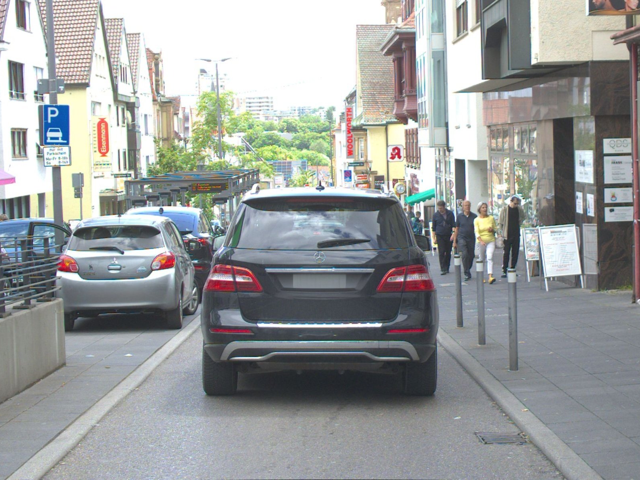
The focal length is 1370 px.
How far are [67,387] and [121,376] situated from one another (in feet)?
2.77

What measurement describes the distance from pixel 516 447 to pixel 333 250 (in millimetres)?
2207

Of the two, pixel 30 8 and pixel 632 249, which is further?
pixel 30 8

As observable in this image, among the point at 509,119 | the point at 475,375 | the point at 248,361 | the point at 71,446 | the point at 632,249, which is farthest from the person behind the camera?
the point at 509,119

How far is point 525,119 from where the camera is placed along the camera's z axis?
30.1 m

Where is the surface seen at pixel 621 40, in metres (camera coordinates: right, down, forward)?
(4.78, -3.14, 21.72)

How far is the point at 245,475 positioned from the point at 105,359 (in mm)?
6393

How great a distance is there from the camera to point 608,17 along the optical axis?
1790cm

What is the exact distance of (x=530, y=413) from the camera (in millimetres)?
10327

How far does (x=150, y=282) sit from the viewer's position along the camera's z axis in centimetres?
1727

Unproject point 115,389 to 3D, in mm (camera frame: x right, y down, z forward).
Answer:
(-1742, 1264, 11677)

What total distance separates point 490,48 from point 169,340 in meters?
15.5

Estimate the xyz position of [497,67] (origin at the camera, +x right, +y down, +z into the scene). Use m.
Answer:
(3.36, -3.25, 25.95)

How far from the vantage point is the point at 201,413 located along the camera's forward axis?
34.8 ft

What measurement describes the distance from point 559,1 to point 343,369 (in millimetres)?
12538

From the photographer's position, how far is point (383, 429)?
9.71 m

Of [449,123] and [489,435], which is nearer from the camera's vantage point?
[489,435]

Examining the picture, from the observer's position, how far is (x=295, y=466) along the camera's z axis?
832 cm

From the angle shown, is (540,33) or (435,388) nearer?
(435,388)

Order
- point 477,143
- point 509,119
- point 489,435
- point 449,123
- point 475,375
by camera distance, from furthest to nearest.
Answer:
point 449,123, point 477,143, point 509,119, point 475,375, point 489,435

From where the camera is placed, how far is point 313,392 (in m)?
11.6

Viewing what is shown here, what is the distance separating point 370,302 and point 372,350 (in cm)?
38

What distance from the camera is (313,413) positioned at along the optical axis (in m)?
10.5
